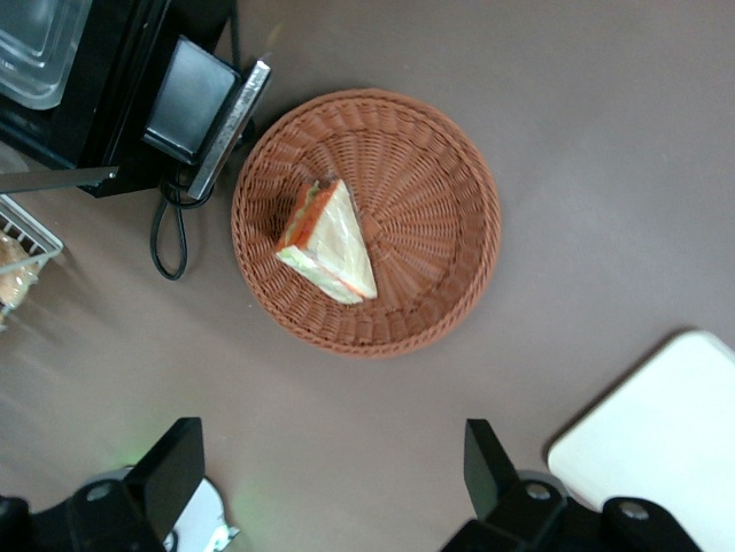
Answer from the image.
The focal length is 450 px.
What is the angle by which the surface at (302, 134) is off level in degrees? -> 60
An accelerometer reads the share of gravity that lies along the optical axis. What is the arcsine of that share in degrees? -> 73
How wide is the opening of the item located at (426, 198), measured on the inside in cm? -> 27.4
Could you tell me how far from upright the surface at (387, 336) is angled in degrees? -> 32
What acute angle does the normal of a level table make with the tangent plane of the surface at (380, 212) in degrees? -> 88
